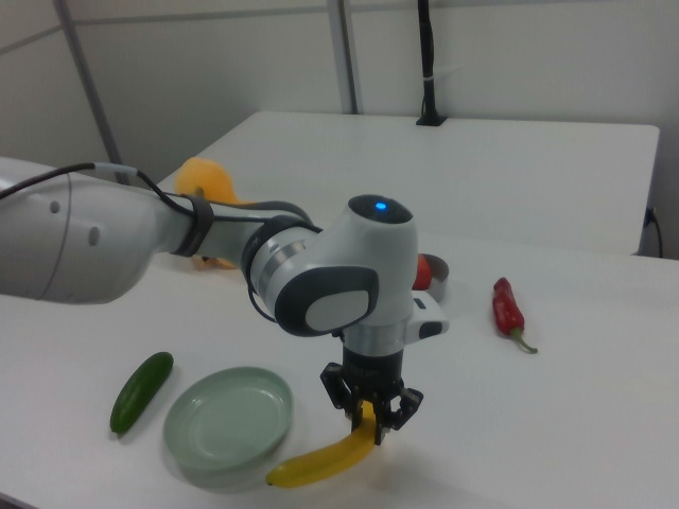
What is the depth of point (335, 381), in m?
0.836
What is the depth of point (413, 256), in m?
0.681
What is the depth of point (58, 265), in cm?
49.1
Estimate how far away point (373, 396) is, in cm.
80.0
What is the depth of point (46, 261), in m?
0.486
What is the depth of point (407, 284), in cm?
69.5
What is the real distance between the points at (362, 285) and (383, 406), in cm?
24.5
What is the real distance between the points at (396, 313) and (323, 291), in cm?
11.5
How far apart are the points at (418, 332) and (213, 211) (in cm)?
27.1
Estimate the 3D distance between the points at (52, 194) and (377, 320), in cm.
35.9
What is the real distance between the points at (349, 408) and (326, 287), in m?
0.273
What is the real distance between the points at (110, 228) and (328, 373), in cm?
40.5
